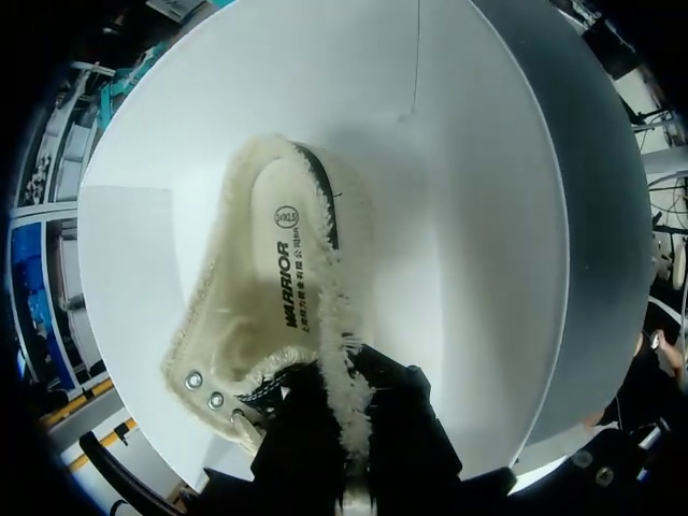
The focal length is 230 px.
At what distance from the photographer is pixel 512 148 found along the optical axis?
0.453 ft

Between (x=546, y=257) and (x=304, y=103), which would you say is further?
(x=304, y=103)

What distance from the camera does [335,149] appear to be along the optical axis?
0.168 m

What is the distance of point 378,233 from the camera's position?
0.562 feet

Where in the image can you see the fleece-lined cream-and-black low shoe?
[275, 290]

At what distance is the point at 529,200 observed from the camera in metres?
0.142

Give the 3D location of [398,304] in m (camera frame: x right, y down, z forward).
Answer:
(0.036, 0.032, 0.176)

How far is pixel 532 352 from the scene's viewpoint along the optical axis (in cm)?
15.7

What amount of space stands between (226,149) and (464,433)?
408 mm

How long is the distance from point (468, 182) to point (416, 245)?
0.067 m

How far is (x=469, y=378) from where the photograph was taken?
0.173 m

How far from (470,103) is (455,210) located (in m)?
0.102

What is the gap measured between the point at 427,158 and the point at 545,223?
119mm

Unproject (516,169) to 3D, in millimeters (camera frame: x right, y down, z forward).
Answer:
(137, -80, 141)

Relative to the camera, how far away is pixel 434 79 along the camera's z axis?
5.55 inches

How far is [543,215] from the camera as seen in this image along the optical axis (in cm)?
14.1
